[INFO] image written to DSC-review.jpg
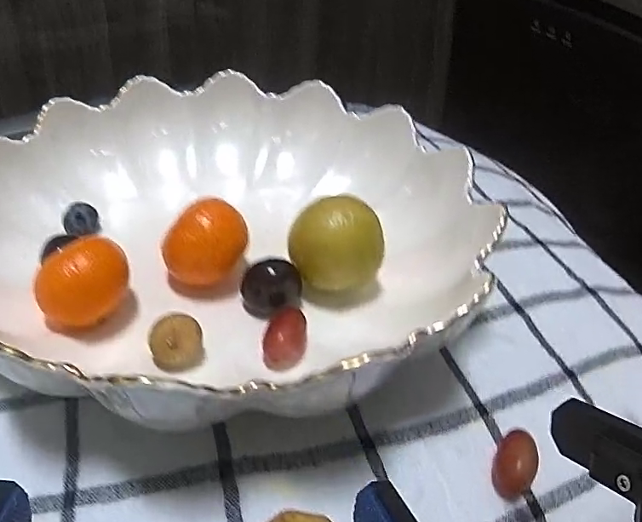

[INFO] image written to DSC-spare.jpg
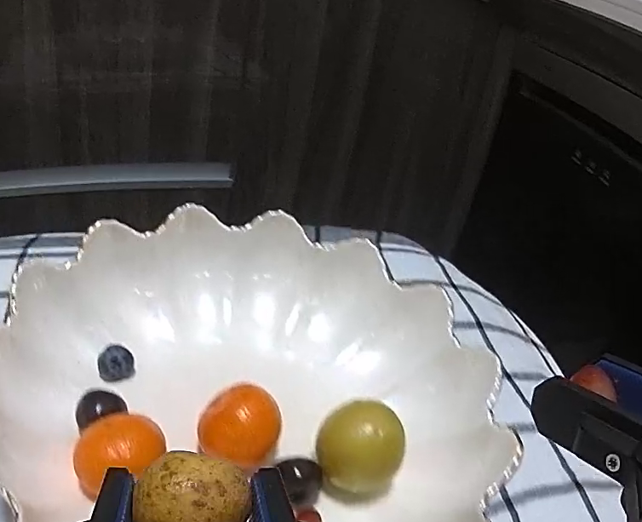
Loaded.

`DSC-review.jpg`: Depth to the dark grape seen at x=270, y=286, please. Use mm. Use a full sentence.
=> The camera is separated from the dark grape seen at x=270, y=286 by 240 mm.
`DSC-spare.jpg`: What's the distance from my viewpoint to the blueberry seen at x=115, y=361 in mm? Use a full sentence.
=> The estimated depth of the blueberry seen at x=115, y=361 from the camera is 285 mm.
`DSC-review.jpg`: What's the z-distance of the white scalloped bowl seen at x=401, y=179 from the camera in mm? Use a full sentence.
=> The distance from the camera to the white scalloped bowl seen at x=401, y=179 is 315 mm.
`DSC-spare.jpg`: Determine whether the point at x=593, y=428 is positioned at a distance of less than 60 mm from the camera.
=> No.
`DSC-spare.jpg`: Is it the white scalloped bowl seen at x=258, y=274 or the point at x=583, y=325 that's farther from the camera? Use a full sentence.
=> For the white scalloped bowl seen at x=258, y=274 versus the point at x=583, y=325, the deeper object is the point at x=583, y=325.
